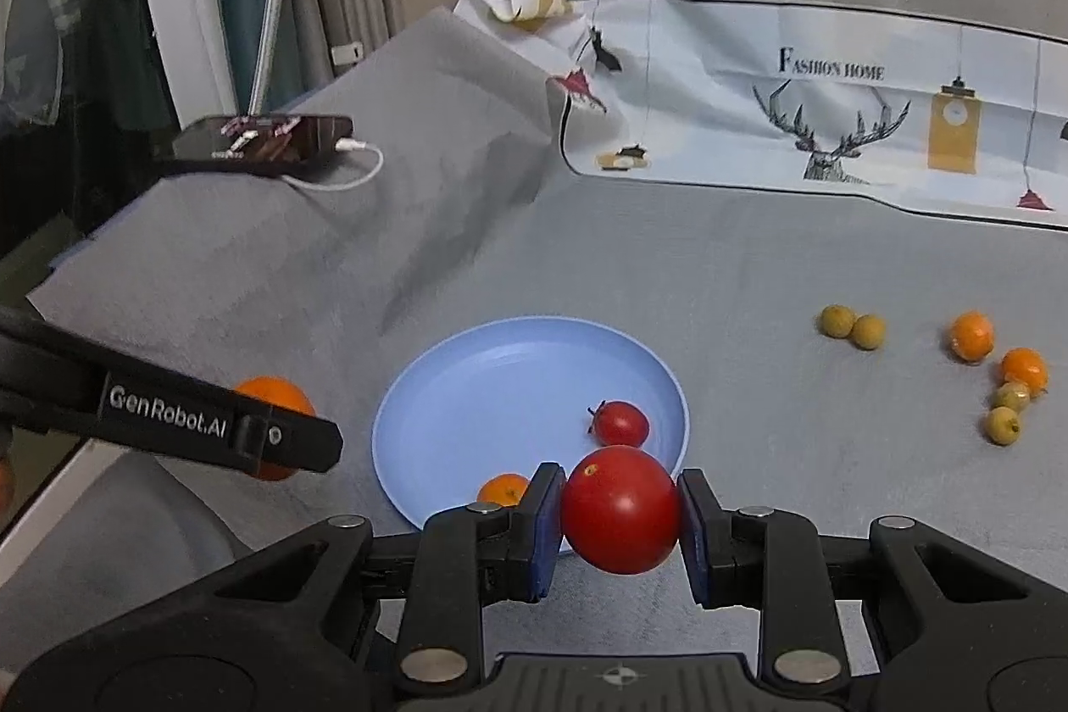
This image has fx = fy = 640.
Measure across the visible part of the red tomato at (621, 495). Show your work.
Physical size: about 2.8 cm
Edge pixels: (621, 445), (621, 575)
Size in the image = 575 - 445 = 130 px
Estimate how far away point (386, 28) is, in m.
1.018
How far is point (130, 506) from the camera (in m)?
0.271
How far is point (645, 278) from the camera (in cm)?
54.7
